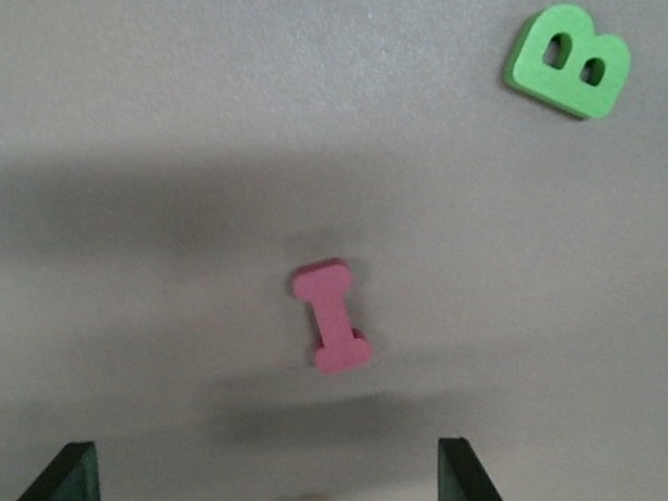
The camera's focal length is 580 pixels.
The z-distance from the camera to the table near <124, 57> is 0.154 meters.
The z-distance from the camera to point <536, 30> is 0.158 meters.
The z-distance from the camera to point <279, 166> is 0.166 meters.
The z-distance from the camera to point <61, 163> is 0.159 meters.
